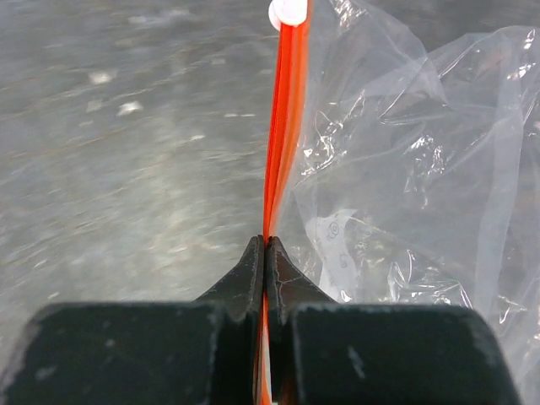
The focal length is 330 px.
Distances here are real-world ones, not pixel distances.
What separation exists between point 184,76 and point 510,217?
242mm

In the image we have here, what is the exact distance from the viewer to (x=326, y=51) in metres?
0.202

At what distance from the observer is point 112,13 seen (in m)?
0.196

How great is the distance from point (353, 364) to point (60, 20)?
0.248 meters

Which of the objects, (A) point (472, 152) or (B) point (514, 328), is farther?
(B) point (514, 328)

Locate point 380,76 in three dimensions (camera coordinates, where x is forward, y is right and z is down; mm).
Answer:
(205, 69, -80)

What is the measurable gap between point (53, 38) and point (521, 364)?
41.2 cm

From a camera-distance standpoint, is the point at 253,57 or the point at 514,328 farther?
the point at 514,328

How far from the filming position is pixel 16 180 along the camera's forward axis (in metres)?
0.224

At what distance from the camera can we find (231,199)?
22.7 cm

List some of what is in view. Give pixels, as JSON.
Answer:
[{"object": "clear bag", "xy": [405, 169]}]

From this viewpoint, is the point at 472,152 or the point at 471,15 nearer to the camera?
the point at 471,15

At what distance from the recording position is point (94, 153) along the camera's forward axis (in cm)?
21.9

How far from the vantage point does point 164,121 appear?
8.38 inches

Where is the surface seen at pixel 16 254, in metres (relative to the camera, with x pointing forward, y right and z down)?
(0.239, -0.186, 0.037)

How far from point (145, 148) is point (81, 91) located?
2.06 inches

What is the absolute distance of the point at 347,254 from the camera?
237 mm

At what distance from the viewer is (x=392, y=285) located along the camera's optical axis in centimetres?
24.4
